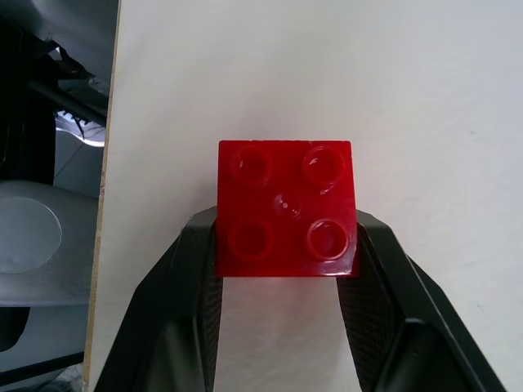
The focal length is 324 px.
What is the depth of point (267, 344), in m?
0.093
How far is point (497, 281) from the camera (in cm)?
10.2
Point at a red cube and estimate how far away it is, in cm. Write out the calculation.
Location: (284, 209)
Edges: (217, 208), (355, 208)
Span in pixels = 355 - 217 = 138 px
Actual span ≈ 3.2 cm
Depth = focal length * actual span / span in pixels = 324 * 3.2 / 138 = 7.5 cm
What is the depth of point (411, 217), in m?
0.107
